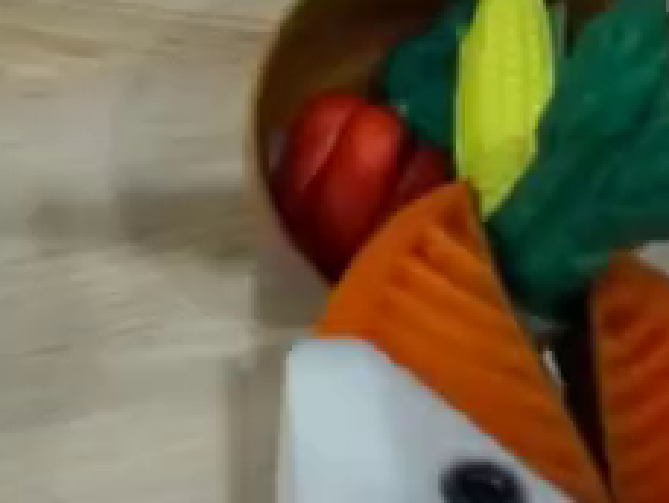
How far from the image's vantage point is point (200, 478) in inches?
16.56

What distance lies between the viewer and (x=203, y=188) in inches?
17.95

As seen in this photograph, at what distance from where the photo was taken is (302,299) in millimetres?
447

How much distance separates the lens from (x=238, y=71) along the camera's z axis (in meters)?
0.474

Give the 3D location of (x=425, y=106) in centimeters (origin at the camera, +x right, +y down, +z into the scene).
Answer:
(3.6, -5.8, 43.1)

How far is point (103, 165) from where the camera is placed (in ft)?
1.489

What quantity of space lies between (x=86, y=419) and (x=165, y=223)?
89 millimetres

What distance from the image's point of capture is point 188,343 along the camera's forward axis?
43.5cm

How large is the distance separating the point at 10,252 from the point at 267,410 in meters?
0.126

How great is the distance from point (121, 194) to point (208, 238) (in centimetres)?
4.2

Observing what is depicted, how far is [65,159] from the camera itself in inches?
17.82

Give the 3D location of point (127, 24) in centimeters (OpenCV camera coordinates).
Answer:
(-9.4, -10.2, 47.4)

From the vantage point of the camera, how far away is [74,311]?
43.4cm
